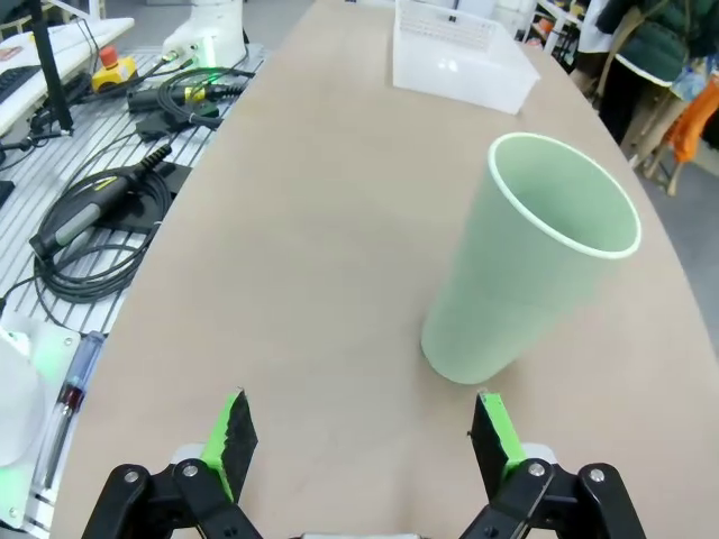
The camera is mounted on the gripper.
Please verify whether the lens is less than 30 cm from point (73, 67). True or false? False
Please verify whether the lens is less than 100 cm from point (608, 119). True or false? False
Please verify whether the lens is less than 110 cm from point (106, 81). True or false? True
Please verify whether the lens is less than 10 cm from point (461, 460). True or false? False
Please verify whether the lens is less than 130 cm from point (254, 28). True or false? False
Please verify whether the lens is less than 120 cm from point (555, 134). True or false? True
